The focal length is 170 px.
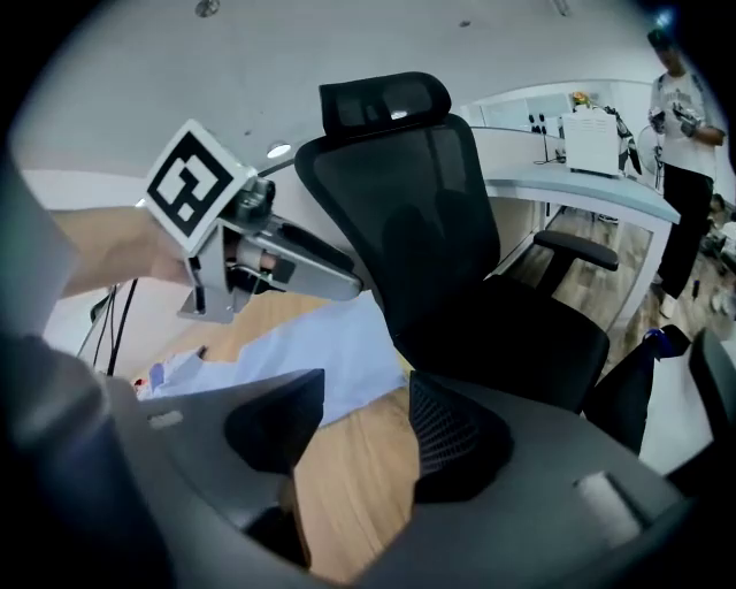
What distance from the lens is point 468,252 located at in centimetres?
48.3

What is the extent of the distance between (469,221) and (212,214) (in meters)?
0.562

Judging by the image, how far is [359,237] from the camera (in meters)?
0.396

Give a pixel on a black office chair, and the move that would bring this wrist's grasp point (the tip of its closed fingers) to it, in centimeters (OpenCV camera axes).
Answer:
(459, 230), offset (27.1, -21.7, 34.4)

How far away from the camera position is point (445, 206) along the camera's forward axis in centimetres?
42.0

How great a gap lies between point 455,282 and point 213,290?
1.861 feet

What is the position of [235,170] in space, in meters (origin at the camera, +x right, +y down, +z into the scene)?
(-0.077, -0.068, 0.075)

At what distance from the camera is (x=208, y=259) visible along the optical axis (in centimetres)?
9.1

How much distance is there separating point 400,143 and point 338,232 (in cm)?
30.0

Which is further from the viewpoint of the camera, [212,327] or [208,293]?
[212,327]

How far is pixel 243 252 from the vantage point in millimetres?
105

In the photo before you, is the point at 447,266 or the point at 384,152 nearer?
the point at 384,152

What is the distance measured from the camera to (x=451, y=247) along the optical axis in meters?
0.462

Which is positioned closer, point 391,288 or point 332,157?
point 332,157

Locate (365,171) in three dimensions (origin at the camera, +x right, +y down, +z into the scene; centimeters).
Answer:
(-0.5, -26.8, 35.8)

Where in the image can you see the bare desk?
(345, 495)

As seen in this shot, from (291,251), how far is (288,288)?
3.1cm

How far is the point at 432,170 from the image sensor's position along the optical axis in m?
0.387

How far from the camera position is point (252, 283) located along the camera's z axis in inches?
4.80
